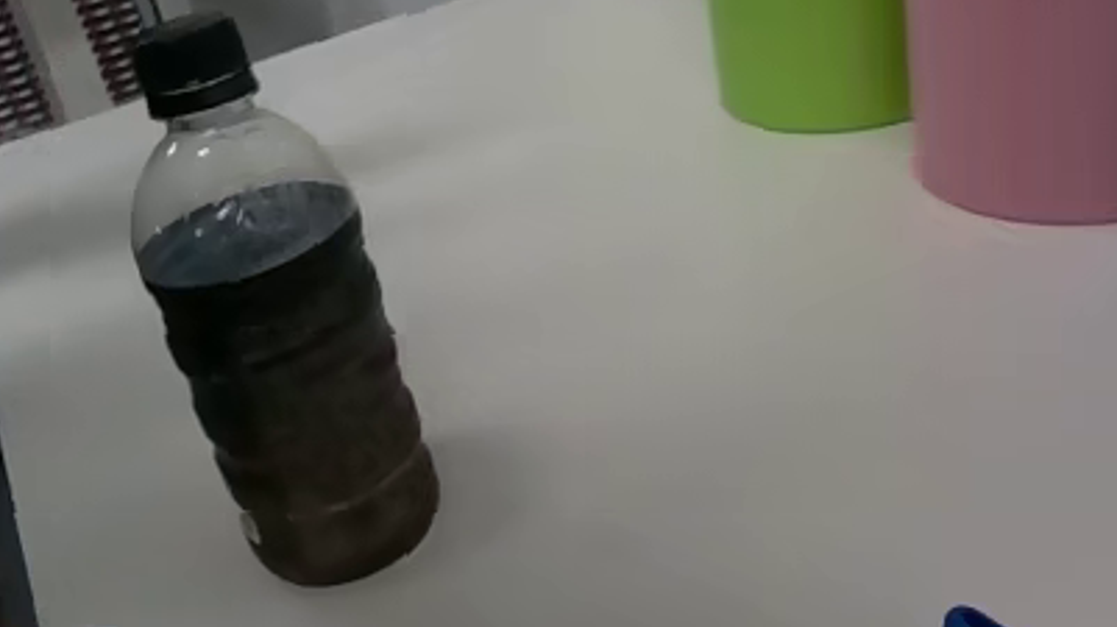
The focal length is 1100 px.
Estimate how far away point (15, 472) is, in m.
0.471
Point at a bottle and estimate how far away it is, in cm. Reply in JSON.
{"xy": [260, 268], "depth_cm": 31.0}
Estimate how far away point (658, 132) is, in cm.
67.4
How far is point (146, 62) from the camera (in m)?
0.297
